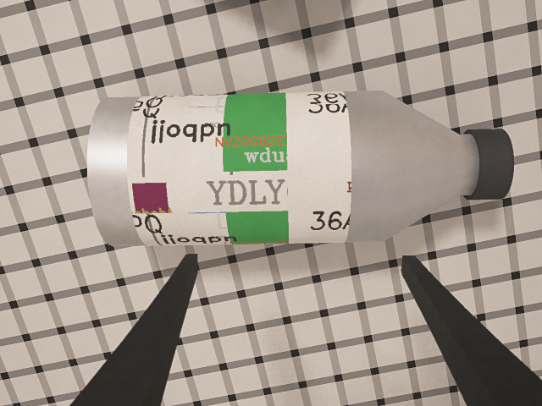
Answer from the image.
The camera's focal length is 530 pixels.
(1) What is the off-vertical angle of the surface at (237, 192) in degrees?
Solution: About 87 deg
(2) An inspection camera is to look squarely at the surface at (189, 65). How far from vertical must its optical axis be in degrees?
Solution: About 0 deg
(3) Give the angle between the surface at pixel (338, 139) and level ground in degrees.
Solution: About 29 deg
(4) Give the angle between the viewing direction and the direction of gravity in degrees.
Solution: About 16 deg
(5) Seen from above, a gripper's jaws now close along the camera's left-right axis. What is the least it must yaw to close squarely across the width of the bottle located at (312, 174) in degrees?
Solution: About 84 deg
